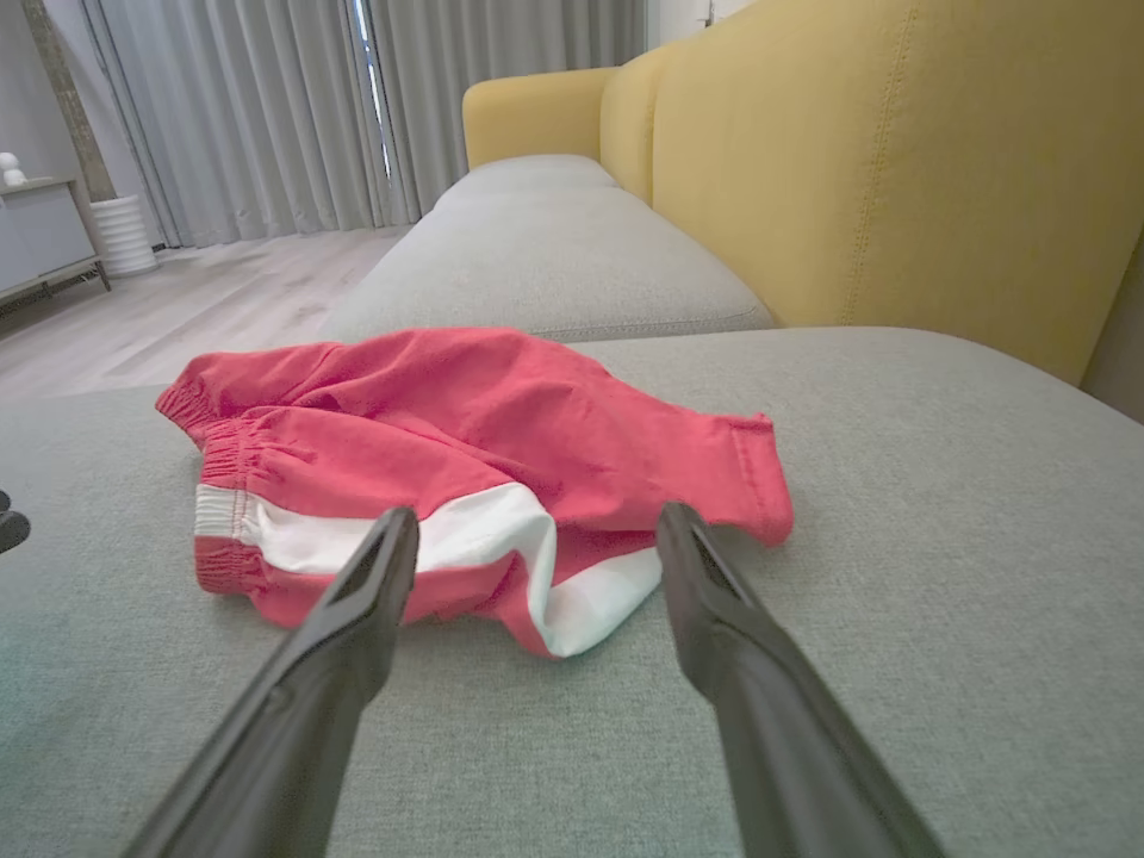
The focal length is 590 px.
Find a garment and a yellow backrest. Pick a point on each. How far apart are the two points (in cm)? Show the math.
Garment: pixel (466, 424), depth ≈ 25.2 cm
Yellow backrest: pixel (912, 153), depth ≈ 51.5 cm
Difference in the image plane ≈ 45.9 cm
Depth difference = 51.5 - 25.2 = 26.3 cm
Distance = sqrt(difference in the image plane^2 + depth difference^2) = sqrt(45.9^2 + 26.3^2) = 52.9 cm
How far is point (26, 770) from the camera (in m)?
0.191
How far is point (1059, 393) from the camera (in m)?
0.371
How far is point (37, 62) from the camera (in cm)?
276.5
